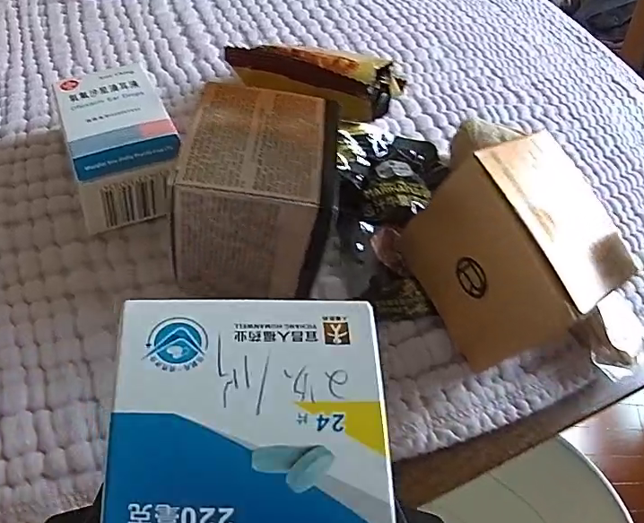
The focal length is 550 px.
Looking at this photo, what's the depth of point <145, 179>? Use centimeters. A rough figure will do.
18 cm
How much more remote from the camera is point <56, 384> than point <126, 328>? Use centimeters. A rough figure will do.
7 cm
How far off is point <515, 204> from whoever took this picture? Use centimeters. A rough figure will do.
15 cm
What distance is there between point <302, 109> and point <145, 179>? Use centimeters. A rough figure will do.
6 cm
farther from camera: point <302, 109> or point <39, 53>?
Point <39, 53>
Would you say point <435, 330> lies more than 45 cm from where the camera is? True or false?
False
